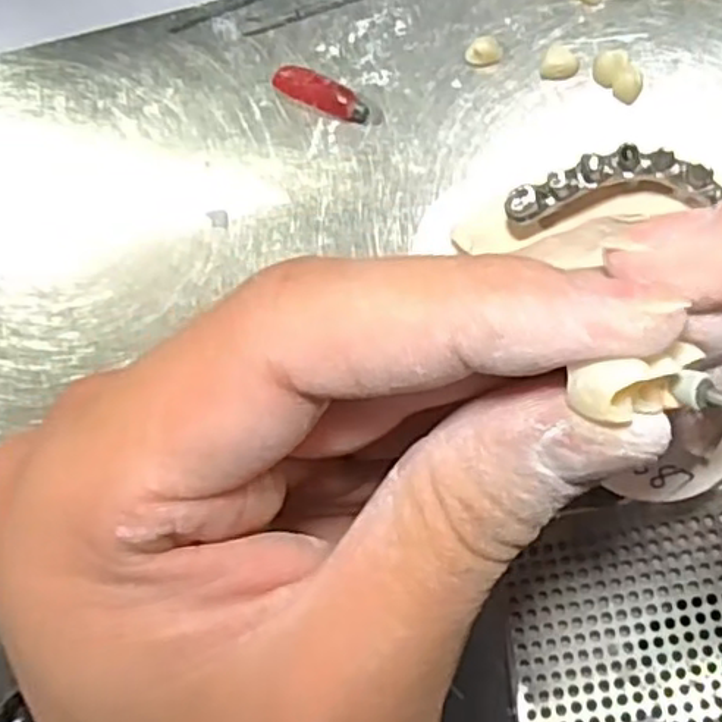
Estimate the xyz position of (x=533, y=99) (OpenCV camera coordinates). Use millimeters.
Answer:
(45, -68, 213)

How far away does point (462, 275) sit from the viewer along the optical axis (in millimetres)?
102

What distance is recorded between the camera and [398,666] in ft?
0.388

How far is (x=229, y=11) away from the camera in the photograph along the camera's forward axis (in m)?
0.239

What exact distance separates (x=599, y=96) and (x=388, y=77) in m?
0.057

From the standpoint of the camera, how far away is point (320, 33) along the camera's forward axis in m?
0.231

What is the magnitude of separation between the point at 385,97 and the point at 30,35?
106 mm

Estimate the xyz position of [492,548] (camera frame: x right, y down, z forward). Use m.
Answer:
(0.019, 0.025, 0.119)

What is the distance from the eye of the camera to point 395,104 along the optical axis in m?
0.224

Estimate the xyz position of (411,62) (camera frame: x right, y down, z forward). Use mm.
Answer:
(15, -80, 224)

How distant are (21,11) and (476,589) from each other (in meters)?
0.220

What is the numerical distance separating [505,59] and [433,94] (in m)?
0.021

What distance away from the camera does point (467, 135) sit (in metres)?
0.218

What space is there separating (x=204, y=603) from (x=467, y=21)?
0.161m

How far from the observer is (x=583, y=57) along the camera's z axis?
0.209 metres

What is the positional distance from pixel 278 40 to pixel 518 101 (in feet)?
0.225

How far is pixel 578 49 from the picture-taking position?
0.686 ft

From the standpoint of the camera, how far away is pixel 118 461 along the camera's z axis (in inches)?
4.54
